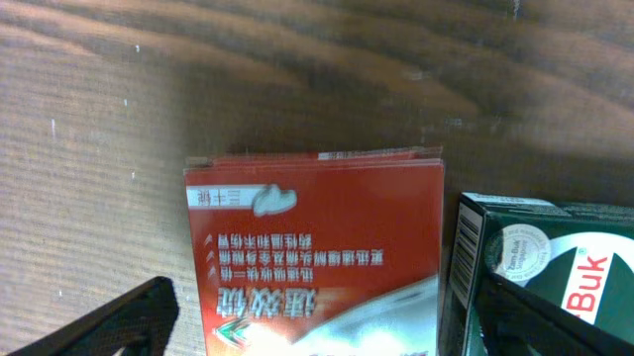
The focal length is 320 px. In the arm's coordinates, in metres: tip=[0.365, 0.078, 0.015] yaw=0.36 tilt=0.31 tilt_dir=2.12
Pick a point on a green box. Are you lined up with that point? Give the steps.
Green box: pixel (562, 242)
Where the gripper would land: (316, 292)
Gap right in the image ≈ 0.070 m
Gap up in the image ≈ 0.018 m
Image right, in the arm's axes = (cos(yaw), sin(yaw)) = (cos(0.36), sin(0.36)) = (0.936, 0.352)
Image up, in the arm's axes = (-sin(yaw), cos(yaw)) = (-0.352, 0.936)
Move = gap right * image right + gap up * image up = 0.070 * (0.936, 0.352) + 0.018 * (-0.352, 0.936) = (0.059, 0.041) m
New position = tip + move = (0.365, 0.078) + (0.059, 0.041) = (0.424, 0.119) m
Distance to move = sqrt(0.059^2 + 0.041^2) = 0.072 m
Lined up (within 0.02 m)? 0.072 >= 0.02, so no
